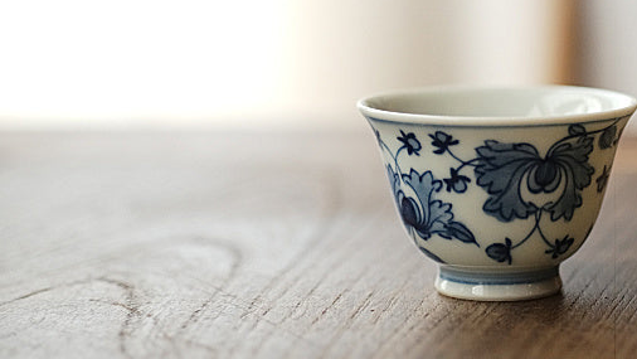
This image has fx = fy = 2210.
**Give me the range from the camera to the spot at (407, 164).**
56.9 cm.

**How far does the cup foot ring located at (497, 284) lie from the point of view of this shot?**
56.9 cm.

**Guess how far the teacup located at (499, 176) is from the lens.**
55.9 cm.

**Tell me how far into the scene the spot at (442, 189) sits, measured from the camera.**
56.3 cm.

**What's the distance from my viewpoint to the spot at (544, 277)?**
57.1 cm.

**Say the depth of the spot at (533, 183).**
56.0 cm.

